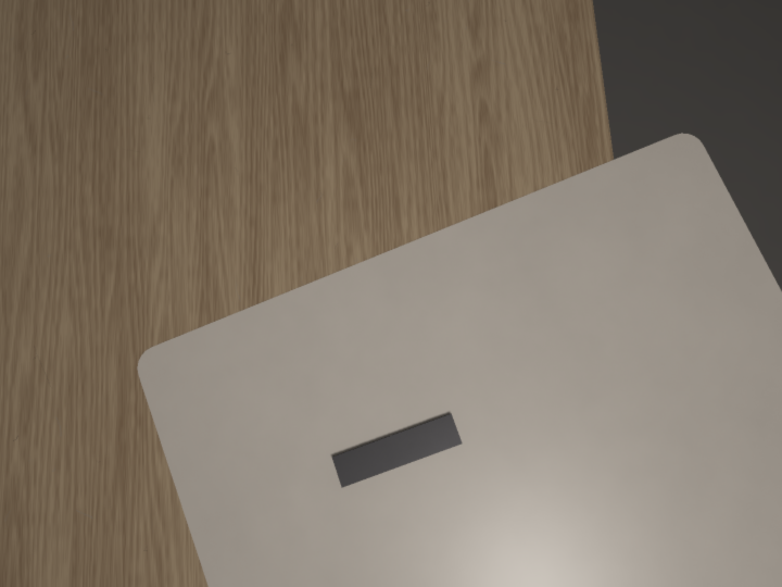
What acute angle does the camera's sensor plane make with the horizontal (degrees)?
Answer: 9 degrees
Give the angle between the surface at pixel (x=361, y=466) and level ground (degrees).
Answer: 0 degrees
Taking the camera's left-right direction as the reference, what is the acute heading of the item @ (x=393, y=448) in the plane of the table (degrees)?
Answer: 20 degrees
